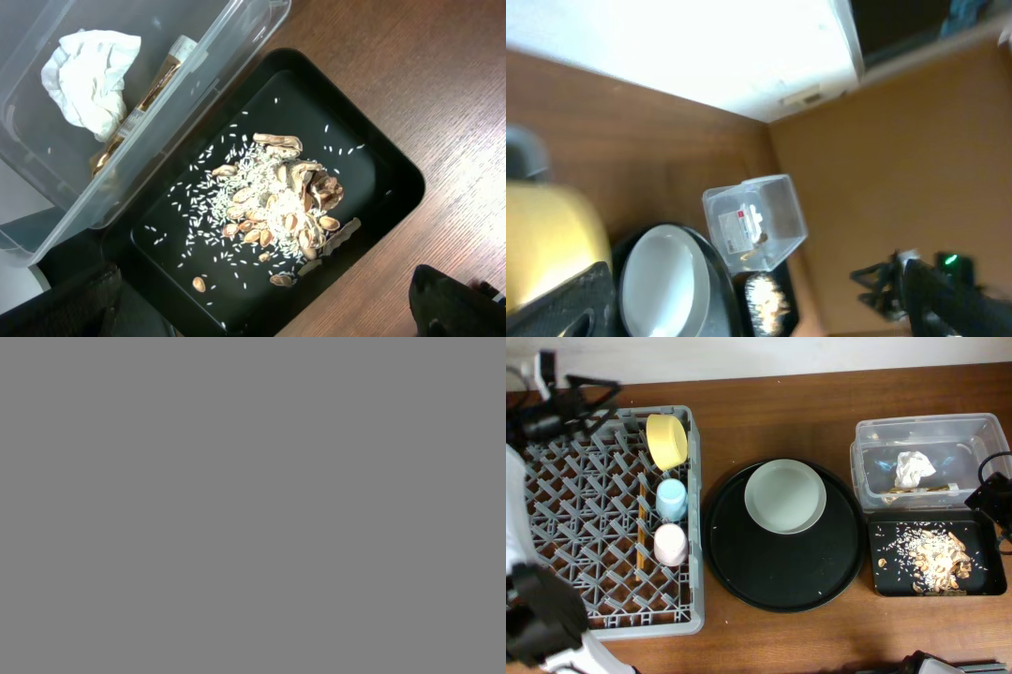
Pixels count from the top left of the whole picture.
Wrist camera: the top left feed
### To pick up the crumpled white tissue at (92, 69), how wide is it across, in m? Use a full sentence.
Side to side, the width of the crumpled white tissue at (92, 69) is about 0.081 m.

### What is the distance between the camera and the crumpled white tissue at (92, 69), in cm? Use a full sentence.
The distance from the camera to the crumpled white tissue at (92, 69) is 27.5 cm.

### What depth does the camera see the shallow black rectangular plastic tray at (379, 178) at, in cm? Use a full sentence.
Looking through the camera, the shallow black rectangular plastic tray at (379, 178) is about 30.1 cm away.

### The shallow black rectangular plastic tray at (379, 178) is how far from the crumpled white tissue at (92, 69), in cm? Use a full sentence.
The crumpled white tissue at (92, 69) and the shallow black rectangular plastic tray at (379, 178) sit about 29.0 cm from each other.

